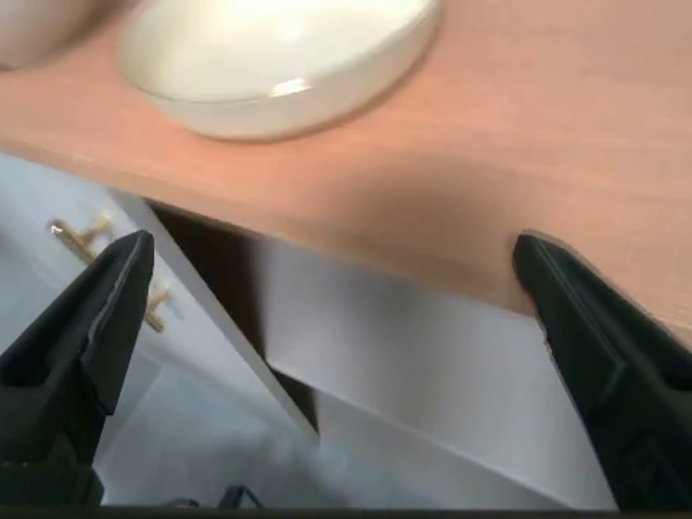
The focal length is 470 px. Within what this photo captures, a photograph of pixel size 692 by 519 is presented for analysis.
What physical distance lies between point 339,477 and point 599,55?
2.640ft

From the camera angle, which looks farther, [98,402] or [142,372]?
[142,372]

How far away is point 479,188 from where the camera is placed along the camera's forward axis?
153mm

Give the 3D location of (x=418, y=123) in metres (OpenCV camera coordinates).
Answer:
(0.026, -0.050, 0.176)

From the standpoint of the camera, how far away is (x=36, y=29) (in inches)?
9.50

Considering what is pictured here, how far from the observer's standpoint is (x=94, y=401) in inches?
3.34

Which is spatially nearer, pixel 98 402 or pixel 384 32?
pixel 98 402

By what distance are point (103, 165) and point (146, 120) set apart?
0.028 metres

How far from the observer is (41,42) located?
24.9cm

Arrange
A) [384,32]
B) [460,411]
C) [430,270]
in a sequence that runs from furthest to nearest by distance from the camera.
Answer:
[460,411]
[384,32]
[430,270]

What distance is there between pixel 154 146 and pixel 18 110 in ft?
0.311

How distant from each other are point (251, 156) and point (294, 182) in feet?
0.077

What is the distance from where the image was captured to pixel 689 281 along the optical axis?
0.126 meters

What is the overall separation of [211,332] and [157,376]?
0.651 metres

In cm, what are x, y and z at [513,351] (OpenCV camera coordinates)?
(17.0, 9.4, 50.3)

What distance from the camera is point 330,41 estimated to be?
221 millimetres

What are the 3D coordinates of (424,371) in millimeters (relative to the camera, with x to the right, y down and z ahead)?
(81, 117, 505)

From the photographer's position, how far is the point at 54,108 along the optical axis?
0.215 metres

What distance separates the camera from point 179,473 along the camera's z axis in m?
0.889

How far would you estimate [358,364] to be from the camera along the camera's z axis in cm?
51.8

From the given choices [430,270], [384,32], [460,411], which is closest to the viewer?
[430,270]

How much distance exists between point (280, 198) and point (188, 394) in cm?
92.0

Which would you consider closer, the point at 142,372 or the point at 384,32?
the point at 384,32
